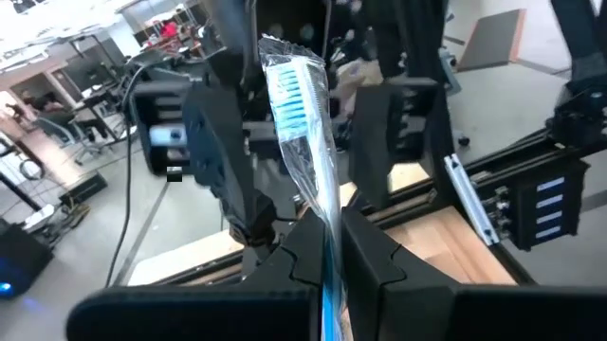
Q1. Point (441, 117): more than 0.6 meters from the lens or not? Format: JSON
A1. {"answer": false}

Q2. For this image, determine the depth of point (47, 158). Measure in meters. Format: JSON
A2. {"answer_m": 4.03}

Q3. Is point (62, 184) nearer than 5.2 meters to the camera or not? Format: JSON
A3. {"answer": true}

Q4. Which is nearer in depth, point (52, 259) or point (86, 104)? Format: JSON
A4. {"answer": "point (52, 259)"}

Q5. Between point (441, 117) and point (47, 158), how far is it in meters? Format: JSON
A5. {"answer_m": 5.09}

Q6. Where along the depth axis is point (537, 37), counting from the camera in meters? Format: JSON
A6. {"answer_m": 2.85}

Q7. What's the as-the-crow-flies distance from point (62, 184) to point (52, 259) in meters? Format: JSON
A7. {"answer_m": 1.38}

